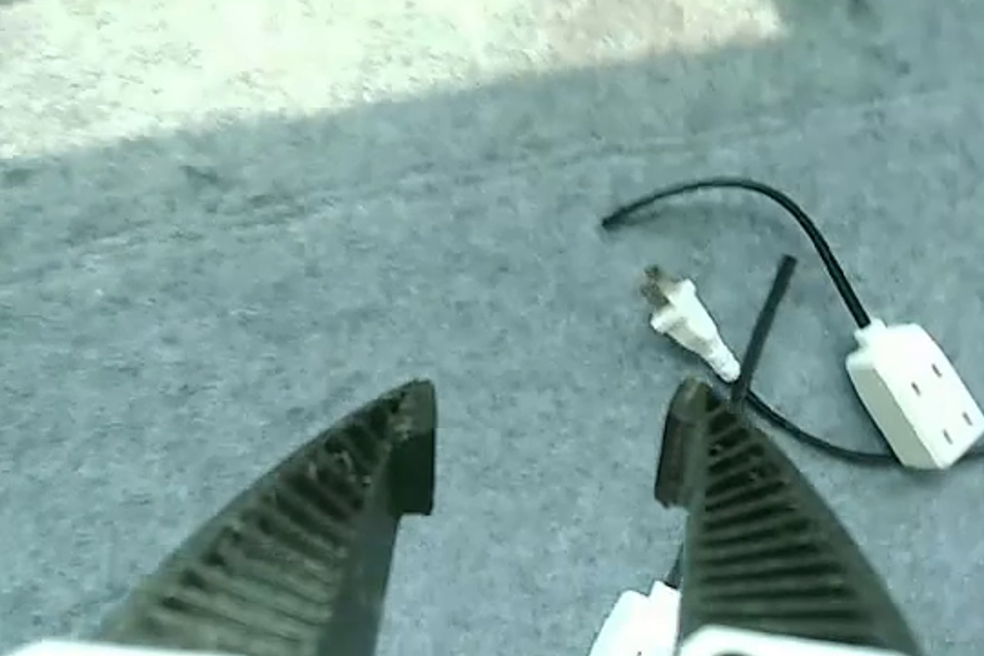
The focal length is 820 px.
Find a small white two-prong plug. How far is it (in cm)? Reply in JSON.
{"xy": [684, 317], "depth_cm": 29.3}
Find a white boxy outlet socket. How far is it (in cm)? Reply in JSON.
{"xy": [915, 392], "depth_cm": 29.9}
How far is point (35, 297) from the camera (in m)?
0.280
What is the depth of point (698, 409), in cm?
11.4
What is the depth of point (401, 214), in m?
0.299
